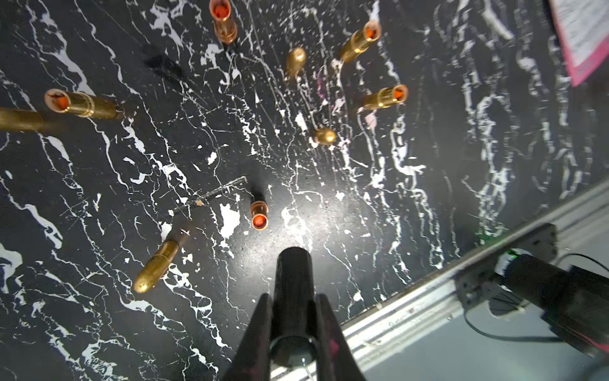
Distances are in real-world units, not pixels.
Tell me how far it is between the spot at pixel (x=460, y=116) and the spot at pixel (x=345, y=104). 0.172 m.
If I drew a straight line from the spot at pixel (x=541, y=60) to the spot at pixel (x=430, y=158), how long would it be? 0.206 m.
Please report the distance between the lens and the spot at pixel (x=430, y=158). 0.301 m.
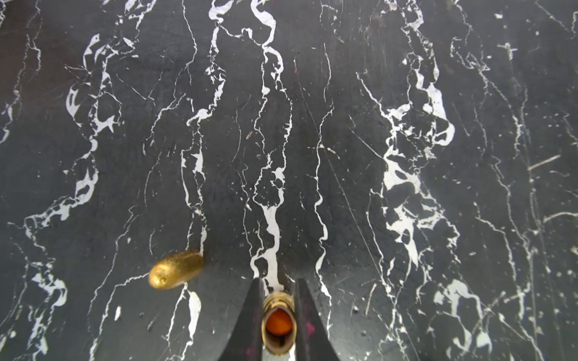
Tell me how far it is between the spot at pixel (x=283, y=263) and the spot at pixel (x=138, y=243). 0.109 m.
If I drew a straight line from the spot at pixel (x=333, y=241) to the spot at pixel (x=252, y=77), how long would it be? 0.142 m.
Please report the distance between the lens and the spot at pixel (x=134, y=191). 0.159 m.
